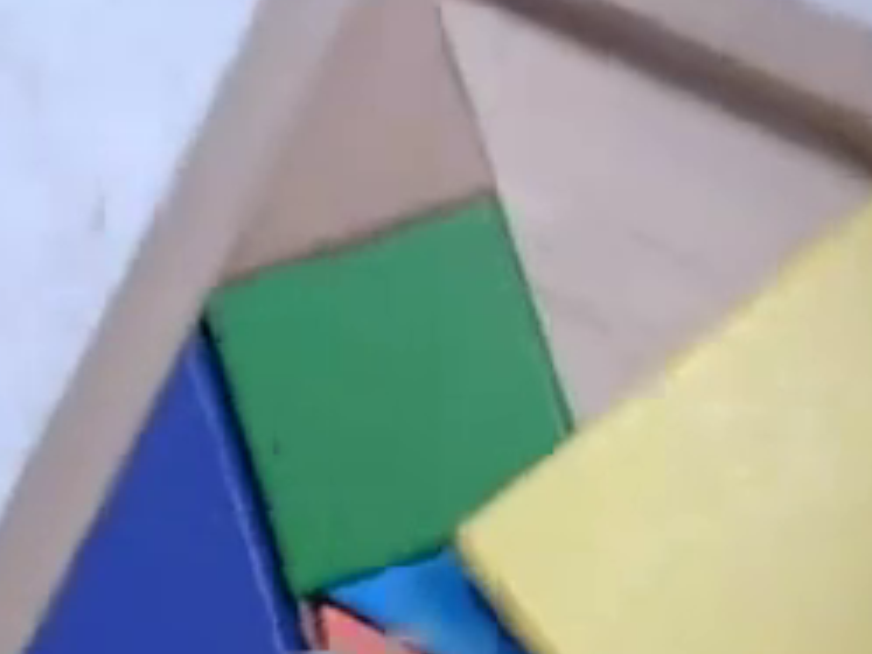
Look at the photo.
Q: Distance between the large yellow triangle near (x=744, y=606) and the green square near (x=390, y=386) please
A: From the large yellow triangle near (x=744, y=606) to the green square near (x=390, y=386) it is 4.3 centimeters.
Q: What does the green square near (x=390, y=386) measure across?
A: Side to side, the width of the green square near (x=390, y=386) is about 3.3 centimeters.
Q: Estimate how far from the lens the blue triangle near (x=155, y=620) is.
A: Measured from the camera, the blue triangle near (x=155, y=620) is 16.7 centimeters away.
